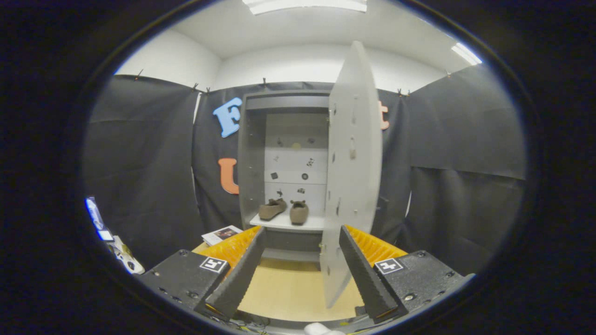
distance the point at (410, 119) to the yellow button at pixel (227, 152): No yellow button visible.
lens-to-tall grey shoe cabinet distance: 65.4 centimetres.
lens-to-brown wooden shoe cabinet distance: Not visible.
